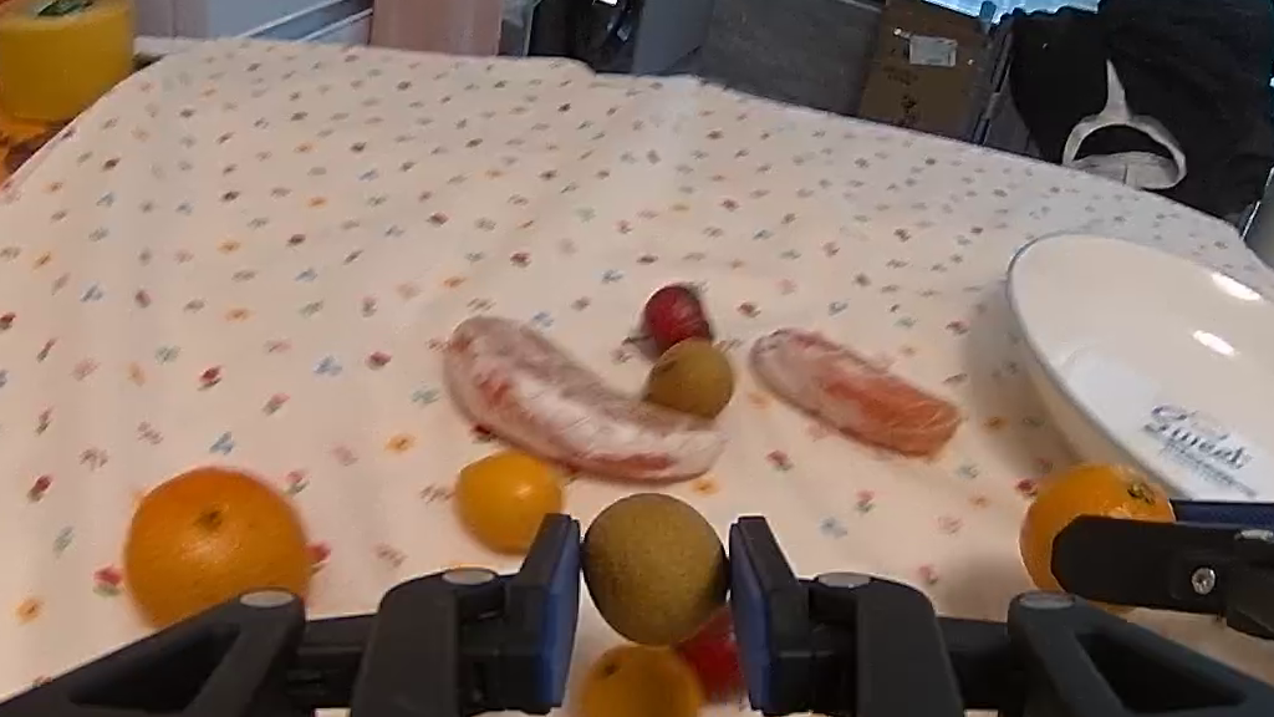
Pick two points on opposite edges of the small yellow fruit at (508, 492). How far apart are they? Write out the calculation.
True span ≈ 2.5 cm
Edges: (472, 534), (537, 460)
Span in the image = √((537 − 472)² + (534 − 460)²) = 98 px
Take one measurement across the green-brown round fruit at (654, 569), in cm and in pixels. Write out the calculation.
True span ≈ 2.4 cm
Edges: (612, 504), (696, 631)
Span in the image = √((696 − 612)² + (631 − 504)²) = 152 px
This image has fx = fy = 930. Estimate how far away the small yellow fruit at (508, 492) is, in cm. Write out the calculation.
Depth = focal length × true span ÷ span in the image = 930 × 2.5 ÷ 98 = 23.7 cm
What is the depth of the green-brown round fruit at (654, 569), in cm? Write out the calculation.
Depth = focal length × true span ÷ span in the image = 930 × 2.4 ÷ 152 = 14.7 cm
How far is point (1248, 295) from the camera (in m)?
0.382
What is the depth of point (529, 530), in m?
0.227
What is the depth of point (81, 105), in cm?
38.7
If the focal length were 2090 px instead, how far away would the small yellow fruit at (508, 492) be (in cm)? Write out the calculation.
Depth = focal length × true span ÷ span in the image = 2090 × 2.5 ÷ 98 = 53.3 cm
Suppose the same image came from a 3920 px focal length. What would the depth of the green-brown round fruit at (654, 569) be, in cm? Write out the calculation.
Depth = focal length × true span ÷ span in the image = 3920 × 2.4 ÷ 152 = 61.9 cm
